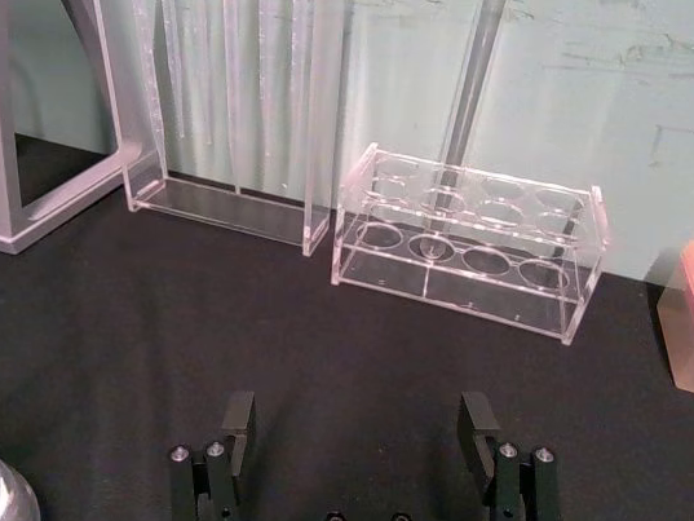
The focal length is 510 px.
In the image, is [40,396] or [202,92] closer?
[40,396]

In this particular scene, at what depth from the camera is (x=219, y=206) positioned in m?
0.405

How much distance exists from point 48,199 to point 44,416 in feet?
0.639

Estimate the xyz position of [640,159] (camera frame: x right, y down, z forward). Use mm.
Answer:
(190, -66, 331)

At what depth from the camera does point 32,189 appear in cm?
41.6

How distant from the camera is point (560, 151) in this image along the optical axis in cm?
34.5

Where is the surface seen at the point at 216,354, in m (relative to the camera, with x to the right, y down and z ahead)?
(-0.073, 0.052, 0.282)

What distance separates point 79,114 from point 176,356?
0.305m

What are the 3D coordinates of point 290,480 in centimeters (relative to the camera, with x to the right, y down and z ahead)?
(-2.5, 9.8, 22.8)

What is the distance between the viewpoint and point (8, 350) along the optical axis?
271 millimetres

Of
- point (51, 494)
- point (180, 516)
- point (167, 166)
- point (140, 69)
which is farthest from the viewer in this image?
point (167, 166)

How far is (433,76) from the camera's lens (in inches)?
13.54

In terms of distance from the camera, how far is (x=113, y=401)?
9.90 inches

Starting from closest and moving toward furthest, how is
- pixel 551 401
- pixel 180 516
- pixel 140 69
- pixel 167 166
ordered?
pixel 180 516 < pixel 551 401 < pixel 140 69 < pixel 167 166

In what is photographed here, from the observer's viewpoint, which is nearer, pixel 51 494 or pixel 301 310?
pixel 51 494

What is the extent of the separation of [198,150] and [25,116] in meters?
0.197

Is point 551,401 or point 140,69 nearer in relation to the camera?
point 551,401

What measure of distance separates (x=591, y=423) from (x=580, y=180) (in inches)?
6.53

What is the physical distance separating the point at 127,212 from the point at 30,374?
0.166 meters

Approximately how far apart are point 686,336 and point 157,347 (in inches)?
11.83

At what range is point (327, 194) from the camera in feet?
1.337

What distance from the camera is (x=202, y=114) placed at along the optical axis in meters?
0.414

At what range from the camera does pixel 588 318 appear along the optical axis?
33.7 cm
